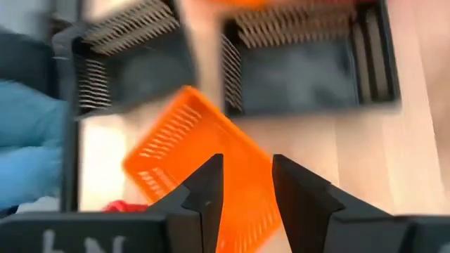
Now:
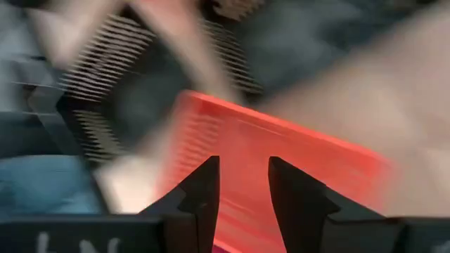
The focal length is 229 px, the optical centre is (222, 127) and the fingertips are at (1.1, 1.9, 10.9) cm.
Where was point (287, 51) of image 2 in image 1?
[280, 90]
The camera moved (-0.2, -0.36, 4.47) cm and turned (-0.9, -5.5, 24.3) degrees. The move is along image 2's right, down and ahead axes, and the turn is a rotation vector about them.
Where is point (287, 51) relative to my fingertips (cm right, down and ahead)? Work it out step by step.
Same point in image 1: (280, 90)
Lens distortion: small
Without the rotation = (280, 90) rotated by (0.9, 5.5, -24.3) degrees = (282, 60)
Disparity in y = 60 - 51 = 9 px, too small to triangulate
Estimated depth ≈ 22.0 cm
Right of the camera = (x - centre x) × depth / focal length = (287 - 222) × 22.0 / 229 = 6.2 cm
Down from the camera = (y - centre y) × depth / focal length = (51 - 127) × 22.0 / 229 = -7.3 cm
From the fingertips = (right, down, depth) - fingertips = (6.2, -7.3, 22.0) - (1.1, 1.9, 10.9) = (5.1, -9.2, 11.1) cm
Would closing now pinch that exact spot? no
